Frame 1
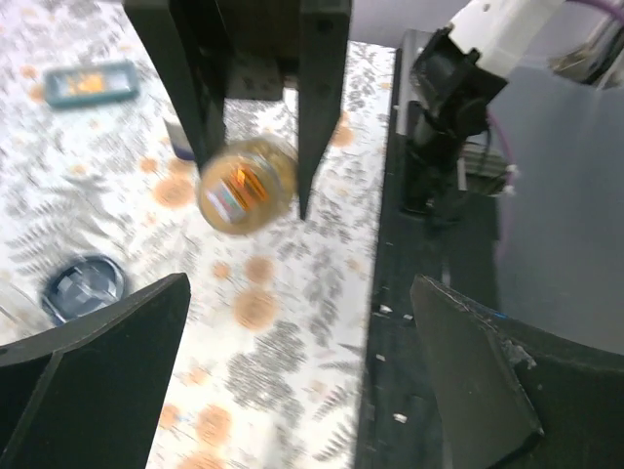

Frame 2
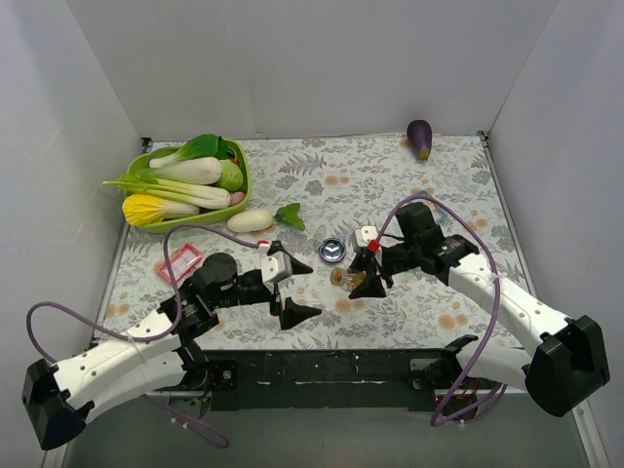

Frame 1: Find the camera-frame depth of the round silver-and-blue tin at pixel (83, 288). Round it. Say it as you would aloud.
thirty-six centimetres

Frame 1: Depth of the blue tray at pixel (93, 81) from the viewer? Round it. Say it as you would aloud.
fifty-one centimetres

